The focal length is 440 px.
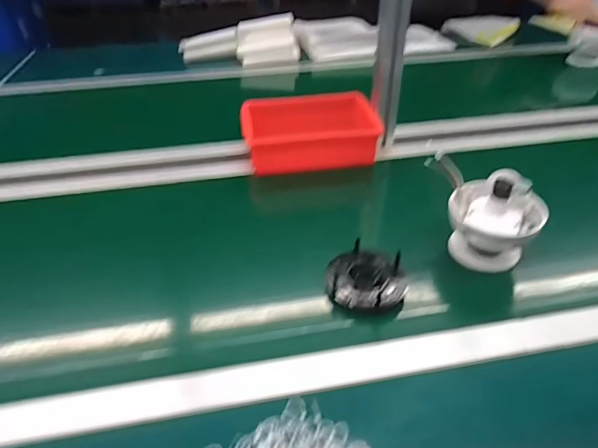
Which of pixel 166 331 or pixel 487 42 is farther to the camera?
pixel 487 42

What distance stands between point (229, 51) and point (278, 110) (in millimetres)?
502

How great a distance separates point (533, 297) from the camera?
58.5 centimetres

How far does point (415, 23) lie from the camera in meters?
1.441

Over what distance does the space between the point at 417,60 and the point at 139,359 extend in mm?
1229

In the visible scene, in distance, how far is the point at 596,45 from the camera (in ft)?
3.597

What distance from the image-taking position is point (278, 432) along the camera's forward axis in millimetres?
407

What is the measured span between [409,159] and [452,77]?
83.6cm

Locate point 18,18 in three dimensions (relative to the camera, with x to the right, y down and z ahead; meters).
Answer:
(-1.505, -1.103, 2.344)

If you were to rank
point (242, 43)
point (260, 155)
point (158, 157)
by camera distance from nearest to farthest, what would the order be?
1. point (260, 155)
2. point (158, 157)
3. point (242, 43)

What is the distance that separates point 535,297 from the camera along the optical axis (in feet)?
1.910

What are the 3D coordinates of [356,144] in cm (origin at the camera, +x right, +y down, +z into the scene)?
(10.1, -14.1, 77.1)

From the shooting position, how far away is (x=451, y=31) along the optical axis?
4.595 ft

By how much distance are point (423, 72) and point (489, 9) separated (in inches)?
11.60

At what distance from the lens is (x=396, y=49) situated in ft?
2.387

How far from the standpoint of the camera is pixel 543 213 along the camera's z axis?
55.8cm

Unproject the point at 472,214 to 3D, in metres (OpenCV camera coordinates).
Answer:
(0.227, -0.012, 0.570)

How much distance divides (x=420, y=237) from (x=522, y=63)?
0.763 meters

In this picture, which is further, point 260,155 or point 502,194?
point 260,155

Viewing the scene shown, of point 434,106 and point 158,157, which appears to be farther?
point 434,106

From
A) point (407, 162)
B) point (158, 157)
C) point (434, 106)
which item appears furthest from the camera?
point (434, 106)

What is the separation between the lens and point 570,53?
1.166m

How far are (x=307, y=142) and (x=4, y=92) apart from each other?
3.274 feet
